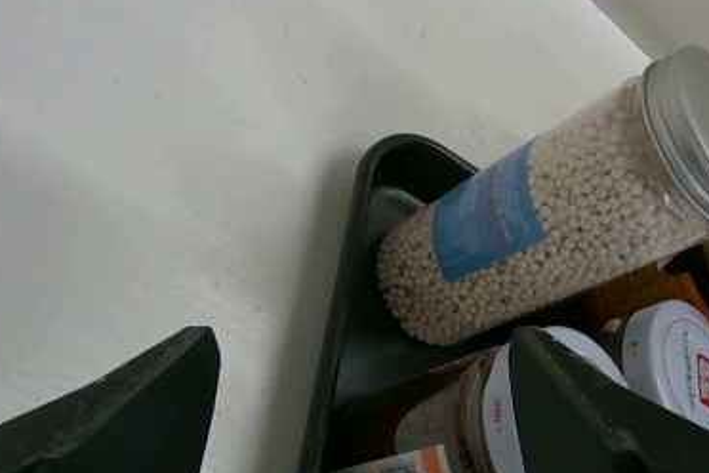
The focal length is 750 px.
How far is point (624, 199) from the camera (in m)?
0.230
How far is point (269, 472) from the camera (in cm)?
25.6
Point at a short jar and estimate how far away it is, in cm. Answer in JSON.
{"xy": [435, 454], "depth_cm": 22.2}
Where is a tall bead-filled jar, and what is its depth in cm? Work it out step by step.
Pixel: (570, 203)
Edge pixels: (536, 137), (609, 282)
Span in pixels = √((609 − 536)² + (282 − 137)²) = 162 px
Actual span ≈ 5.7 cm
Distance = focal length × actual span / span in pixels = 750 × 5.7 / 162 = 26.4 cm
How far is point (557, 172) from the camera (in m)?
0.246
